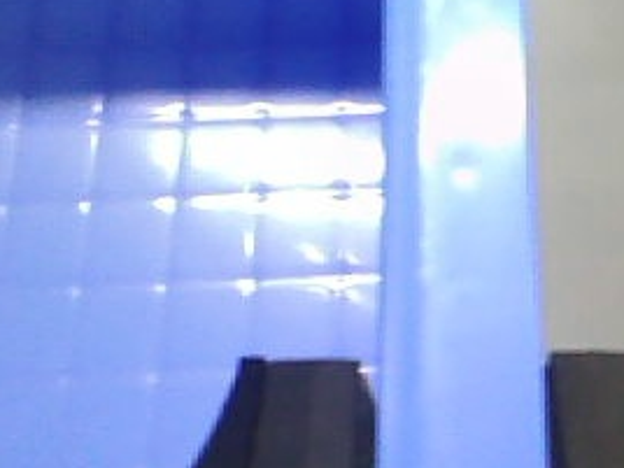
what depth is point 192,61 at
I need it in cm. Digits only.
29.7
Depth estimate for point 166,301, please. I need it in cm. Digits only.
28.9
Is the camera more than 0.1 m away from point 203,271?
Yes.
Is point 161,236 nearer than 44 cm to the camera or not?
Yes.
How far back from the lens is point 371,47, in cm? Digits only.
32.7
